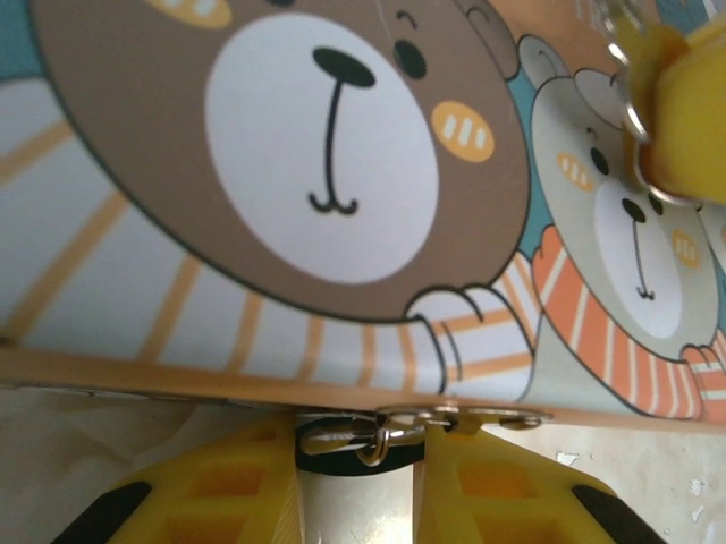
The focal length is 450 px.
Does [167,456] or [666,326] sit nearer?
[666,326]

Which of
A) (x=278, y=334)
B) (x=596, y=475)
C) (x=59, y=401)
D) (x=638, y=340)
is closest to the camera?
(x=278, y=334)

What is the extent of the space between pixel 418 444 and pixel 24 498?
6.9cm

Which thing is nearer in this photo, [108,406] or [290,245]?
[290,245]

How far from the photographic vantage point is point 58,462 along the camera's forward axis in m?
0.080

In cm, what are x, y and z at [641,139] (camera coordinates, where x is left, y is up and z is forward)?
(-3.7, 1.7, 5.7)

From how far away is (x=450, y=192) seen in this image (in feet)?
0.153

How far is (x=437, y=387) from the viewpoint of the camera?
40mm

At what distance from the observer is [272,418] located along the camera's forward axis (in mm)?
88

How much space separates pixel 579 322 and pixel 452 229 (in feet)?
0.064

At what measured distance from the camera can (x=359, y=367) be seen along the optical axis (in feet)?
0.122

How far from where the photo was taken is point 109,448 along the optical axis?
0.085 metres

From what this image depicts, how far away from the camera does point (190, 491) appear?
0.209 ft

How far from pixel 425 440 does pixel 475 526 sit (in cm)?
2.5

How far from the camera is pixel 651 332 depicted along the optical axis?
0.190ft

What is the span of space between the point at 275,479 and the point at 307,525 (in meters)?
0.043

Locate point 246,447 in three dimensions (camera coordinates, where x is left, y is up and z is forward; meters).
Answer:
(0.018, -0.029, 0.076)
